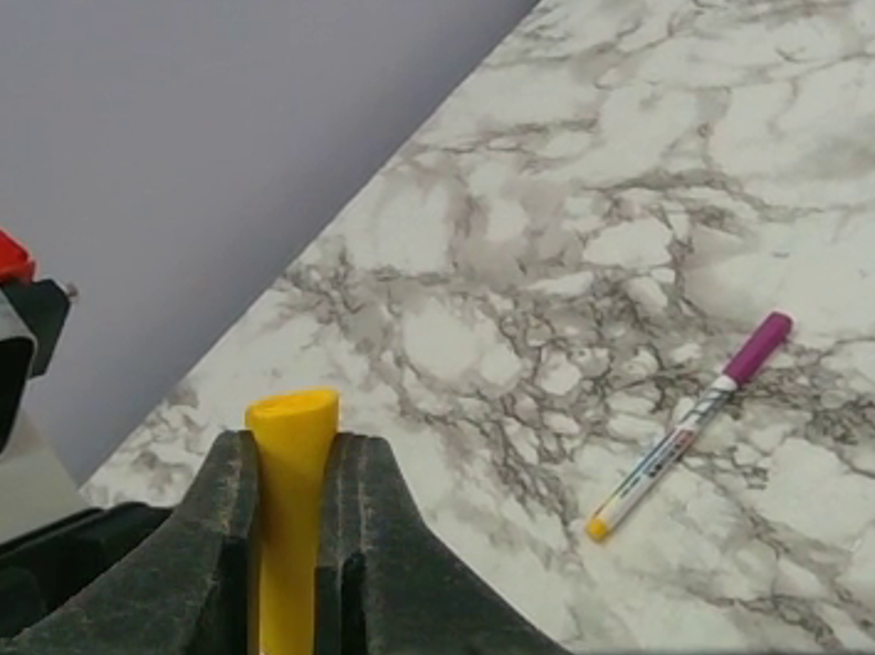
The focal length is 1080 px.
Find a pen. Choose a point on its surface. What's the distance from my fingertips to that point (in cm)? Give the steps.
Where the fingertips would meet: pixel (306, 456), depth ~ 14.9 cm
Pen: pixel (767, 339), depth ~ 50.8 cm
Forward = object depth - fingertip depth = 50.8 - 14.9 = 35.9 cm
Right of the fingertips ~ 20.2 cm
Down from the fingertips ~ -1.1 cm
Total distance = sqrt(forward**2 + right**2 + down**2) = sqrt(35.9**2 + 20.2**2 + (-1.1)**2) = 41.2 cm
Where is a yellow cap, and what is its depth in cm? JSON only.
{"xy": [292, 421], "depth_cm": 13.5}
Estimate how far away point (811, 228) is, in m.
0.553
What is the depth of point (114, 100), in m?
0.745
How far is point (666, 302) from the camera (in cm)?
57.2
